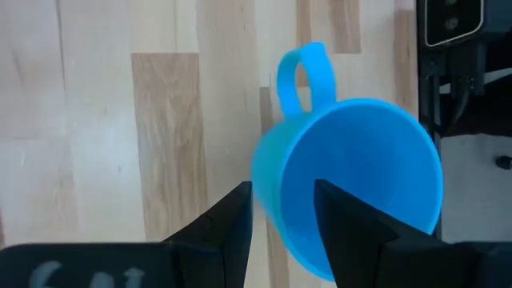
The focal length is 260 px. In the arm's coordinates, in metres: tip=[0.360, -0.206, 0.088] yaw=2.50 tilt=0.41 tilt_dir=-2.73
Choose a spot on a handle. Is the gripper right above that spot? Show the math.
Handle: at (310, 55)
Spot straight below the gripper: (247, 172)
Error right in the image ≈ 0.016 m
Error up in the image ≈ 0.062 m
Image right, in the arm's axes = (cos(yaw), sin(yaw)) = (cos(2.50), sin(2.50)) = (-0.801, 0.598)
Image up, in the arm's axes = (-sin(yaw), cos(yaw)) = (-0.598, -0.801)
Move = error right · image right + error up · image up = 0.016 · (-0.801, 0.598) + 0.062 · (-0.598, -0.801) = (-0.050, -0.040) m
Target = tip + move = (0.360, -0.206) + (-0.050, -0.040) = (0.310, -0.246) m
Distance to move = √((-0.050)² + (-0.040)²) = 0.064 m
Lined up (within 0.02 m)? 0.064 ≥ 0.02, so no
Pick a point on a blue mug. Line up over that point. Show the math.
Blue mug: at (356, 144)
Spot straight below the gripper: (247, 172)
Error right in the image ≈ 0.059 m
Error up in the image ≈ 0.021 m
Image right, in the arm's axes = (cos(yaw), sin(yaw)) = (cos(2.50), sin(2.50)) = (-0.801, 0.598)
Image up, in the arm's axes = (-sin(yaw), cos(yaw)) = (-0.598, -0.801)
Move = error right · image right + error up · image up = 0.059 · (-0.801, 0.598) + 0.021 · (-0.598, -0.801) = (-0.060, 0.018) m
Target = tip + move = (0.360, -0.206) + (-0.060, 0.018) = (0.300, -0.188) m
Distance to move = √((-0.060)² + 0.018²) = 0.063 m
Lined up before moving (within 0.02 m)? 0.063 ≥ 0.02, so no
